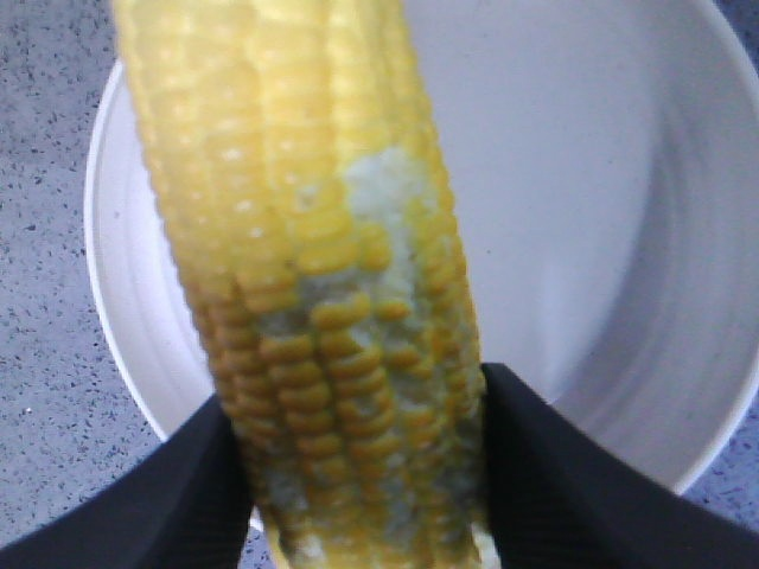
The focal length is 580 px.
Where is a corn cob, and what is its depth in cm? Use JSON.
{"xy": [299, 177], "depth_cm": 7.5}
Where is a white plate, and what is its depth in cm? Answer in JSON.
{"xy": [599, 119], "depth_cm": 15.2}
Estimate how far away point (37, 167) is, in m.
0.229
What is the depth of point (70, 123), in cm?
22.1
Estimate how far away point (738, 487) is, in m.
0.165
